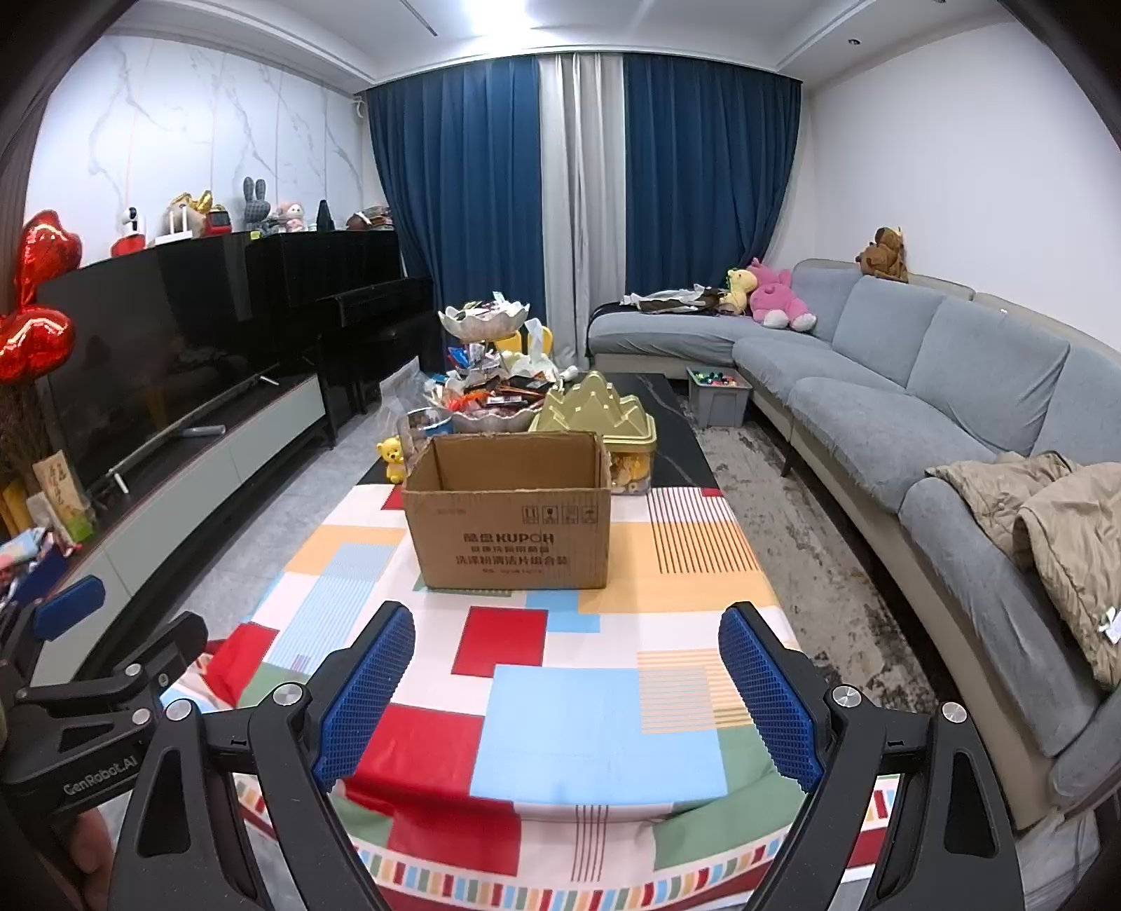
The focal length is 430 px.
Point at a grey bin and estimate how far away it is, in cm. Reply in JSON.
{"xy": [719, 396], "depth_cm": 188.2}
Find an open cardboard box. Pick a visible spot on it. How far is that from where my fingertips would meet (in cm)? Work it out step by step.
Where the fingertips would meet: at (570, 601), depth ≈ 12.9 cm
Open cardboard box: at (511, 518), depth ≈ 47.0 cm
Ahead = object depth - fingertip depth = 47.0 - 12.9 = 34.1 cm
Right of the fingertips ≈ -6.2 cm
Down from the fingertips ≈ 0.3 cm
Distance = √(ahead² + right² + down²) = √(34.1² + (-6.2)² + 0.3²) = 34.7 cm
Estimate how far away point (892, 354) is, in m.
1.44
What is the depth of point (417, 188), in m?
2.34
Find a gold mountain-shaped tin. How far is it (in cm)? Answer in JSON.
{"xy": [596, 413], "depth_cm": 67.7}
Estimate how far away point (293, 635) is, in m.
0.45
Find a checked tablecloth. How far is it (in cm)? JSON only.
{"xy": [560, 700], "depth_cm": 39.4}
